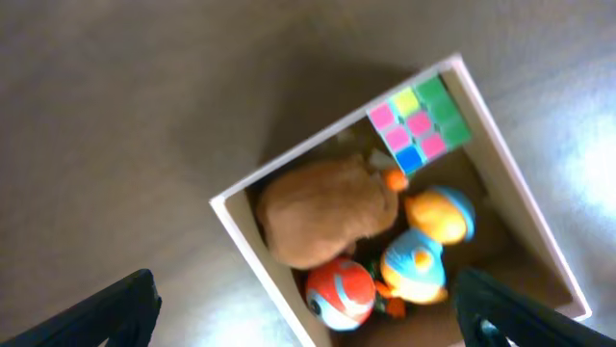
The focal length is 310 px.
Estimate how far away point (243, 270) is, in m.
0.351
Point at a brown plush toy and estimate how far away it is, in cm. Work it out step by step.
Location: (328, 205)
Edge pixels: (266, 237), (382, 179)
Size in the image = √((382 - 266)² + (237 - 179)²) = 130 px
True size ≈ 10.2 cm
Distance from the camera = focal length · true size / size in the image = 310 · 10.2 / 130 = 24.3 cm
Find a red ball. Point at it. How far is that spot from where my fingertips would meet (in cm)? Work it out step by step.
Where the fingertips would meet: at (305, 284), depth ≈ 9.5 cm
Red ball: at (341, 292), depth ≈ 24.5 cm
Ahead = object depth - fingertip depth = 24.5 - 9.5 = 15.0 cm
Right of the fingertips ≈ 2.7 cm
Down from the fingertips ≈ 5.9 cm
Total distance = √(ahead² + right² + down²) = √(15.0² + 2.7² + 5.9²) = 16.3 cm
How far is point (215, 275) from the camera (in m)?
0.359
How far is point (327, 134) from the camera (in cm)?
20.7
